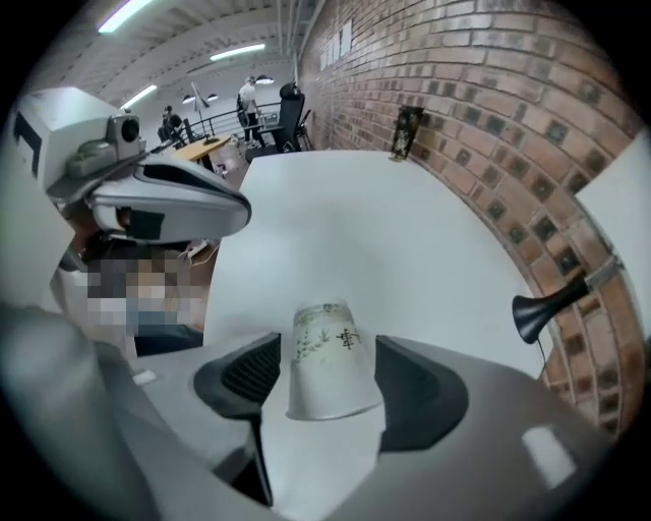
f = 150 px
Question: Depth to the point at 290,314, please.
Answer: Its depth is about 176 mm.

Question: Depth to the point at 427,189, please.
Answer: Its depth is about 367 mm.

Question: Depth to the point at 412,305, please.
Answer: Its depth is about 184 mm.

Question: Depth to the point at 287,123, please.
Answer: Its depth is about 1204 mm.

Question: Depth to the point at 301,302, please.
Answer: Its depth is about 185 mm.

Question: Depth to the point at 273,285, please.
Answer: Its depth is about 199 mm.

